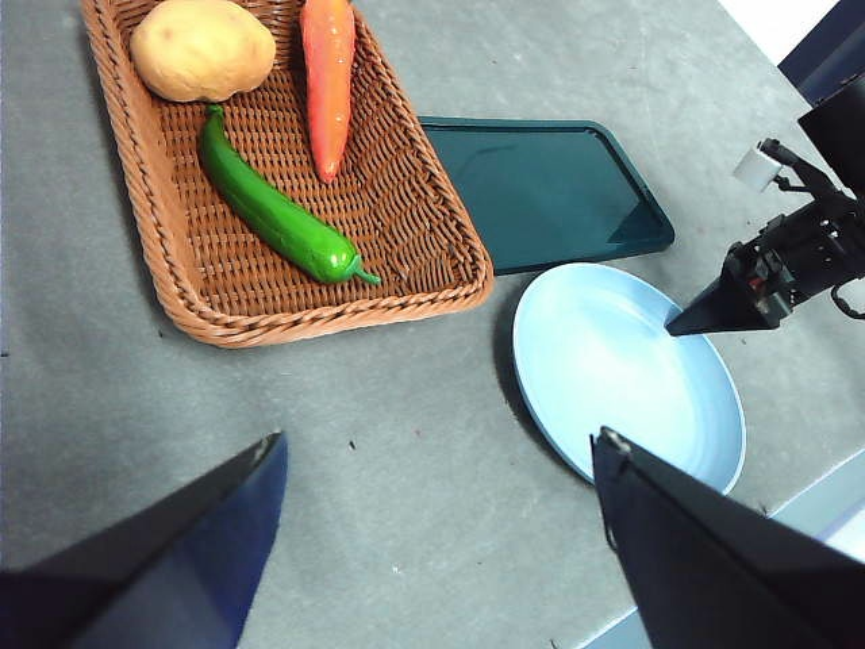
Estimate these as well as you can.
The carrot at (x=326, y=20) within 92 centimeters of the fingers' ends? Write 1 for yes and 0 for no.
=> 1
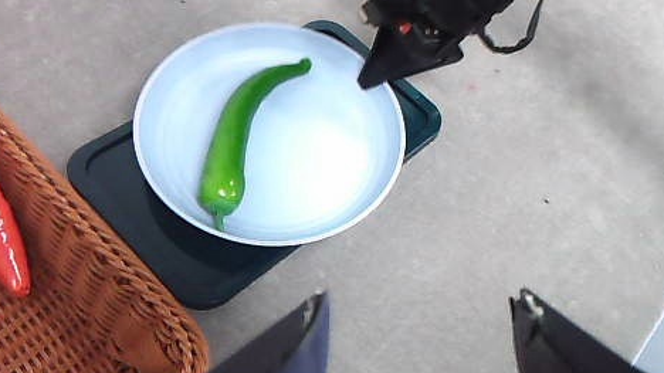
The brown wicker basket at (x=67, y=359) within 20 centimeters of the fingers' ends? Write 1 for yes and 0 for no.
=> 0
